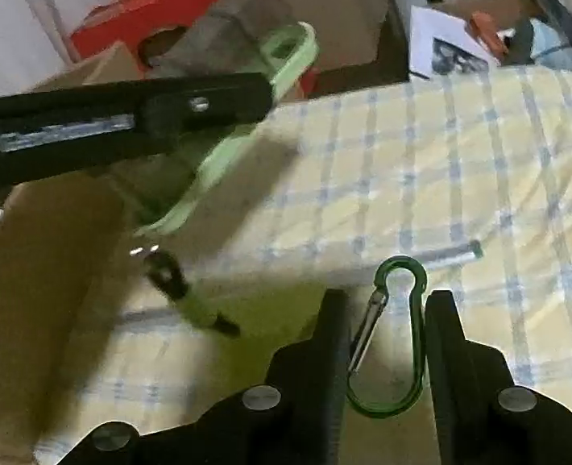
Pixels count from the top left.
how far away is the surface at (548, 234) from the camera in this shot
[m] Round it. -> About 0.24 meters from the camera.
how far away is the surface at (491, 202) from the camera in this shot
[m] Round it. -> About 0.27 meters from the camera.
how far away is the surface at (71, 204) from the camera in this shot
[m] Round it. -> About 0.35 meters from the camera.
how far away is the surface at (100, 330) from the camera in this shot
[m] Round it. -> About 0.33 meters from the camera.
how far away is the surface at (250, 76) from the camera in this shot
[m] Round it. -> About 0.17 meters from the camera.
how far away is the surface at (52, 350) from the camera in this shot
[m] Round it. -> About 0.32 meters from the camera.
